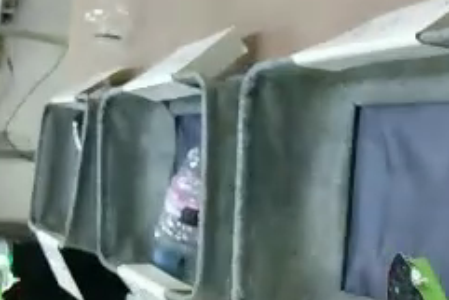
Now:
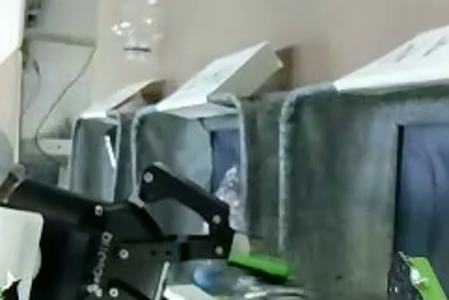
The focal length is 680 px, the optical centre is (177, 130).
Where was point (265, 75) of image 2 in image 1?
[230, 59]
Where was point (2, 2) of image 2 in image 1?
out of view
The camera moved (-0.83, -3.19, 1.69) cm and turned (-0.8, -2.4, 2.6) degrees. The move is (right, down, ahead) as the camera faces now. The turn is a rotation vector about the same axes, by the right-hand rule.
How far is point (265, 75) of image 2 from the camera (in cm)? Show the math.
Same point in image 1: (230, 59)
Lens distortion: small
Without the rotation = (230, 59) rotated by (0.8, 2.4, -2.6) degrees = (255, 46)
Parallax in y = 46 − 75 = -29 px
Pixels from centre = 46 − 130 = -84 px
Depth = (focal length × move down − pixels from centre × move ahead) ÷ parallax = (680 × (-3.19) − (-84) × 1.69) ÷ (-29) = (-2169.2 − (-141.96)) ÷ (-29) = -2027.24 ÷ (-29) = 69.9 cm
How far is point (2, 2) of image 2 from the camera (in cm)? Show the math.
Same point in image 1: out of view, so can't triangulate
Depth ≈ 243.6 cm
